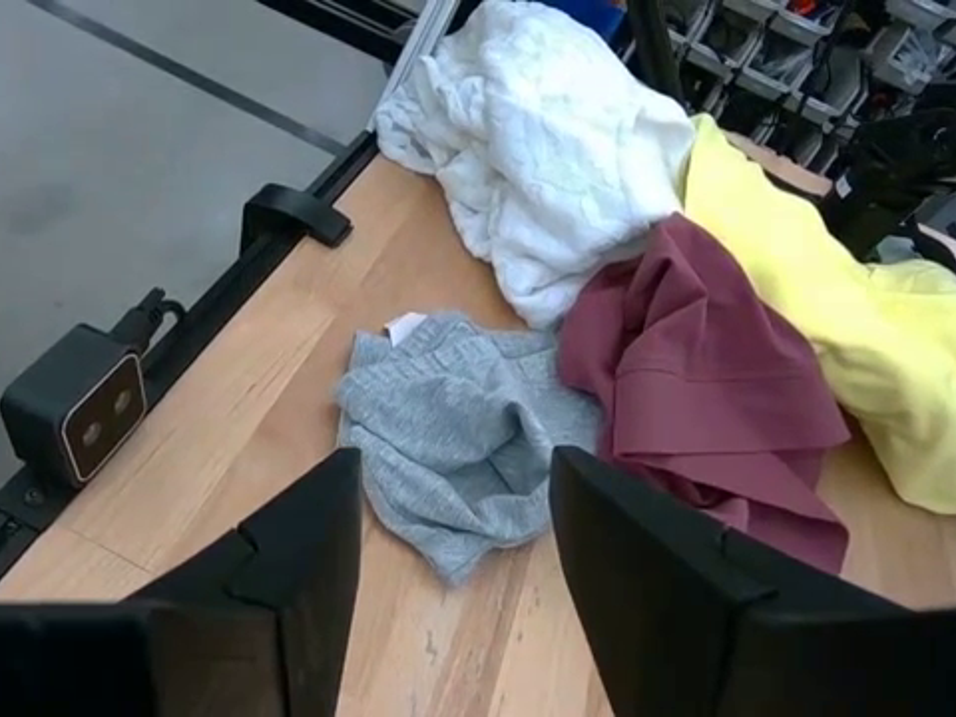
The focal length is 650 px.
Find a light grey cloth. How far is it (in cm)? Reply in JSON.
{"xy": [461, 431], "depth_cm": 28.8}
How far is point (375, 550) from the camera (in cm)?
27.8
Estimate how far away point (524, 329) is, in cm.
38.8
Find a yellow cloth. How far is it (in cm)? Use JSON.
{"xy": [867, 327], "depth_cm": 34.4}
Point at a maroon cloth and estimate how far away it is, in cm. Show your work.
Pixel: (708, 389)
Endpoints: (597, 275), (841, 556)
Size in pixels = √((841 − 597)² + (556 − 275)²) = 372 px
Actual size ≈ 19.5 cm
Distance from the camera = focal length × actual size ÷ size in pixels = 650 × 19.5 ÷ 372 = 34.1 cm
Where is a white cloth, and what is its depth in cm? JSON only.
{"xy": [536, 130], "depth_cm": 38.3}
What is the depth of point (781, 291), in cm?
35.5
